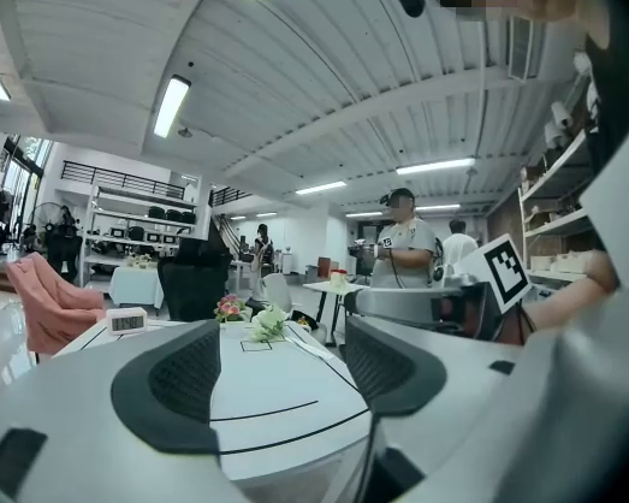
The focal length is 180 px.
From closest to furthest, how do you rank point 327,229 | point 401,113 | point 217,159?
point 401,113 → point 217,159 → point 327,229

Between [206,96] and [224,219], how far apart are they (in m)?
4.26

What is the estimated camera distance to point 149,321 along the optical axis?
0.51m

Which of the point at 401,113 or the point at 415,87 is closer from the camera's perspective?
the point at 415,87

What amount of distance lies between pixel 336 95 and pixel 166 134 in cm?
222.1

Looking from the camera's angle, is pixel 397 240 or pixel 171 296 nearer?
pixel 171 296

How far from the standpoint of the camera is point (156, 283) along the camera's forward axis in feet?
6.15

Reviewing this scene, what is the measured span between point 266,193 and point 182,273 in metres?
4.04

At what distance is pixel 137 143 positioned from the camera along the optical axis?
75.52 inches

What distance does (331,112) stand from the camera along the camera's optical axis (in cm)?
198.7

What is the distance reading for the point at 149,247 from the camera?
2.46m

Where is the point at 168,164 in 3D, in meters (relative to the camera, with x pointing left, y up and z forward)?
(2.864, 1.728, 2.662)

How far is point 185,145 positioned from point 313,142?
2.29 m

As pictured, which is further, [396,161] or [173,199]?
[396,161]

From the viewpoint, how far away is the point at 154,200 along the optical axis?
2.39m

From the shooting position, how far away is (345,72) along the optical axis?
136.1cm

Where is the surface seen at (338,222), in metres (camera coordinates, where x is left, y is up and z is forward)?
(-0.693, 0.835, 5.141)

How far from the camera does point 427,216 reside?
15.542ft

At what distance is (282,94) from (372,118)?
1210 millimetres

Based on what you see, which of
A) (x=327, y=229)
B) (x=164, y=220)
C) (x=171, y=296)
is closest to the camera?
(x=171, y=296)

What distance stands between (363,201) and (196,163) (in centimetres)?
447.2

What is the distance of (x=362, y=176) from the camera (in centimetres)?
385.2

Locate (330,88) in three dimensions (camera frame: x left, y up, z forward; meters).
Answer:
(-0.238, 1.801, 1.587)
